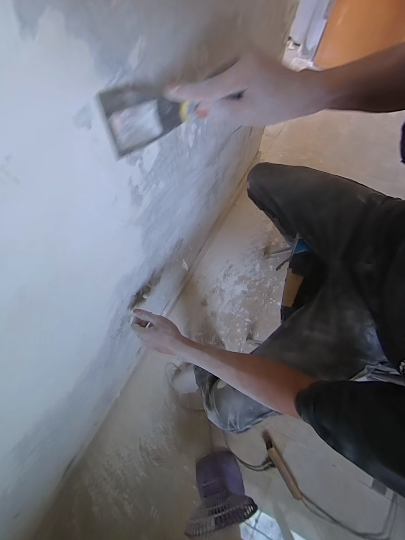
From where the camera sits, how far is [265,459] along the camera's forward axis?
2.878 feet

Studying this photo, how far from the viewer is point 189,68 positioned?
1.082ft

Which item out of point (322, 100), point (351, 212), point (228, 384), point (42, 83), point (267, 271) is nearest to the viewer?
point (42, 83)

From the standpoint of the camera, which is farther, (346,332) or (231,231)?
(231,231)

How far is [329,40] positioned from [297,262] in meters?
1.17

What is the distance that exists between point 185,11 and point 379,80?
0.25 meters

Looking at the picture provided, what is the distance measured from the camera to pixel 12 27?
14.8cm

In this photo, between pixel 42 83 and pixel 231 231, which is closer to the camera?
pixel 42 83

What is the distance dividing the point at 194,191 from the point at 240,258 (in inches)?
19.59

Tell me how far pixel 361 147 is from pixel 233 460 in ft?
4.68

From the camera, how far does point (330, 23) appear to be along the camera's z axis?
1029mm

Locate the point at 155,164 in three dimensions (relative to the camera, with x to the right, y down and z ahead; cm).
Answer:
(-7.4, -16.8, 37.0)

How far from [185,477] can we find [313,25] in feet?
6.69

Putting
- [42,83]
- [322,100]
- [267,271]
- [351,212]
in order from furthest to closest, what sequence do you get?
1. [267,271]
2. [351,212]
3. [322,100]
4. [42,83]

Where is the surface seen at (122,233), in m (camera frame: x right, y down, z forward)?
(-0.133, -0.061, 0.384)

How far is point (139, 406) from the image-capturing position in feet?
2.88

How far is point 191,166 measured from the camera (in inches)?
19.16

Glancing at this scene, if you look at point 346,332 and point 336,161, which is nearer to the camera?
point 346,332

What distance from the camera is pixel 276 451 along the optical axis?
33.63 inches

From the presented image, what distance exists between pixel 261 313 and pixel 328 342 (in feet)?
1.70

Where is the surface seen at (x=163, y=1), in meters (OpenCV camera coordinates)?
(-0.040, -0.276, 0.239)

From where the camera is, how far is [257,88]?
24.8 centimetres

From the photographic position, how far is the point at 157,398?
2.924ft
